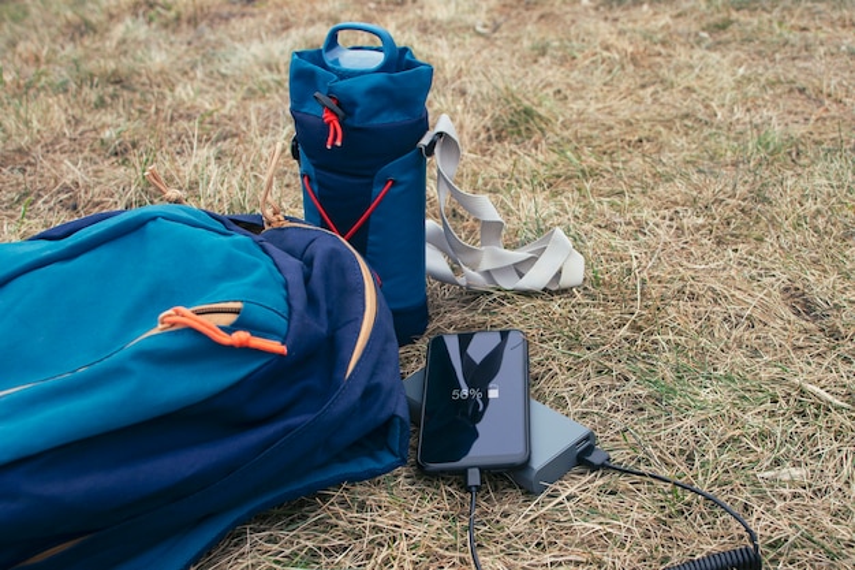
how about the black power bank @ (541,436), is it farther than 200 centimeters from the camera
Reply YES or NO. NO
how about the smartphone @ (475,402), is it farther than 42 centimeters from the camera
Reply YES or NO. YES
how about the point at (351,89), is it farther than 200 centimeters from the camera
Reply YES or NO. NO
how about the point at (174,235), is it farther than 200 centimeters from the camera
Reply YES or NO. NO
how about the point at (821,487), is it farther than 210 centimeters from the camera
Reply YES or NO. NO
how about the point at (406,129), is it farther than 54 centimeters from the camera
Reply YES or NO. YES
